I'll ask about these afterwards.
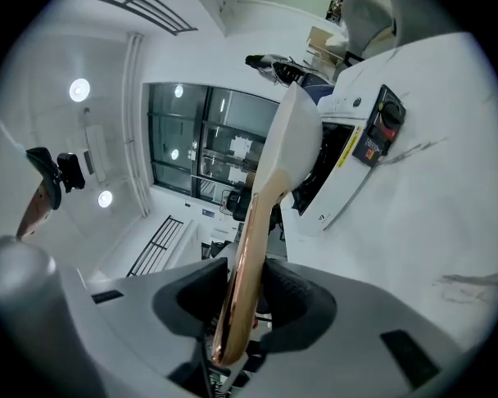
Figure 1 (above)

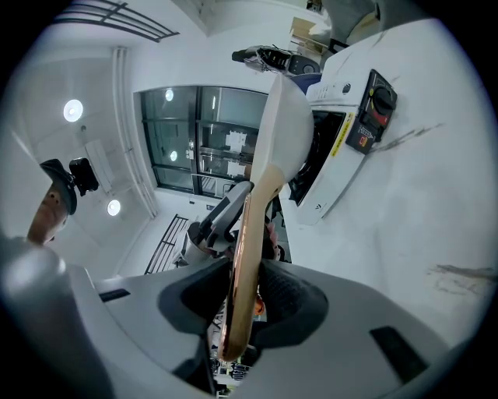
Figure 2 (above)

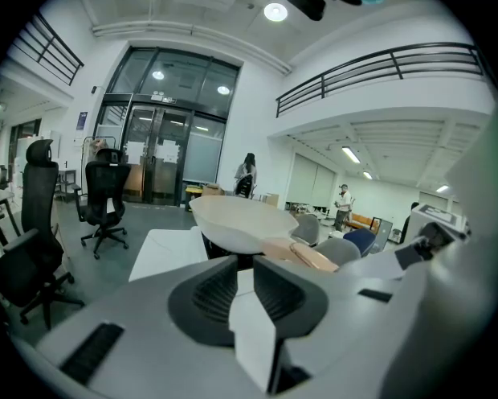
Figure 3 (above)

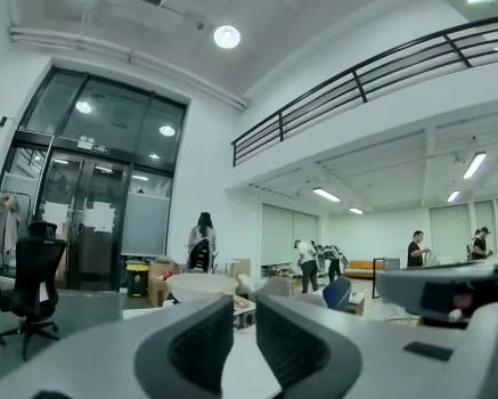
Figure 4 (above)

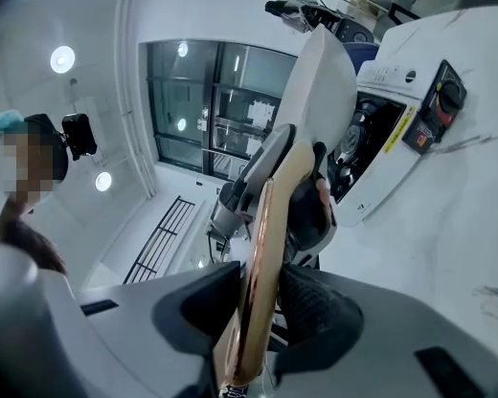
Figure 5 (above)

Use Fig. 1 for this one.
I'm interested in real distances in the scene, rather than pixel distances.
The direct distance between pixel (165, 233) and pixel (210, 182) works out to 2.56 m.
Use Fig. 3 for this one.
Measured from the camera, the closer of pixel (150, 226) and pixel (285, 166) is pixel (150, 226).
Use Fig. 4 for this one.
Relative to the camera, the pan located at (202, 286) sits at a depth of 0.74 m.
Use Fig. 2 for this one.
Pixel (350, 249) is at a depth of 0.17 m.
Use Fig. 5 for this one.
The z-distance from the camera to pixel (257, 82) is 2.34 m.
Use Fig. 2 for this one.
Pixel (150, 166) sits 3.45 m from the camera.
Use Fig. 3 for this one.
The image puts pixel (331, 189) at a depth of 5.12 m.
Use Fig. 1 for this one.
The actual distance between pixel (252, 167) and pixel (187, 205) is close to 2.64 m.
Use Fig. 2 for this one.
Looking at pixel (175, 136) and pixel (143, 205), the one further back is pixel (143, 205).
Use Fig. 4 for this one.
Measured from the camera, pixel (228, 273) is 3.26 m away.
